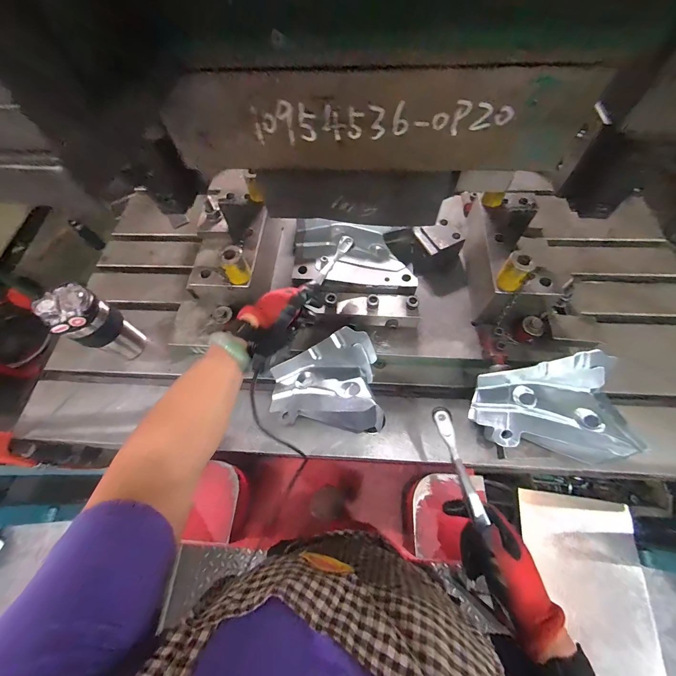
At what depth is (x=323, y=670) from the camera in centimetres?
18.6

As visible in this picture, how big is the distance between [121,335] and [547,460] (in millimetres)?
817

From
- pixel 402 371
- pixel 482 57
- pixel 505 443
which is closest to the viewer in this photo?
pixel 482 57

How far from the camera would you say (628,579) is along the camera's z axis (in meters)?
0.62

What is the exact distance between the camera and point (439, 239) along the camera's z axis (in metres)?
0.63

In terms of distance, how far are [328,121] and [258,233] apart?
343mm

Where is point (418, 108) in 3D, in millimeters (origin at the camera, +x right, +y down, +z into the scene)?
(68, -192, 255)

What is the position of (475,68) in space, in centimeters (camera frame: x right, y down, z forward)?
(10.5, -20.5, 23.2)

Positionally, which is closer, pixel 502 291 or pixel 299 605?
pixel 299 605

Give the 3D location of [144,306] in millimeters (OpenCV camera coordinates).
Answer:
(-425, -70, 670)

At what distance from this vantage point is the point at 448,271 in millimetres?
685

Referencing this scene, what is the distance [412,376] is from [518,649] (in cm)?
39.1

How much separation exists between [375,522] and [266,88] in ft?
2.10

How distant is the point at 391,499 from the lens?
56.6 centimetres

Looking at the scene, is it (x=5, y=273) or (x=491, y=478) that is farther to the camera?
(x=5, y=273)

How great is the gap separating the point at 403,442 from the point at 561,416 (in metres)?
0.25

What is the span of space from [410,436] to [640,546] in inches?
23.43

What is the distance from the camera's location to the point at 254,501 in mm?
565

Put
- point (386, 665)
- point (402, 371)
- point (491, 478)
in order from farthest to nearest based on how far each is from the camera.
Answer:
point (491, 478) > point (402, 371) > point (386, 665)

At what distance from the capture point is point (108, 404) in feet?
2.11

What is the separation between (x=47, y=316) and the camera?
1.582 feet

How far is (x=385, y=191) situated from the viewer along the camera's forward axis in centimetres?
39.2

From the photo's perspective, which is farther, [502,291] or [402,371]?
[402,371]
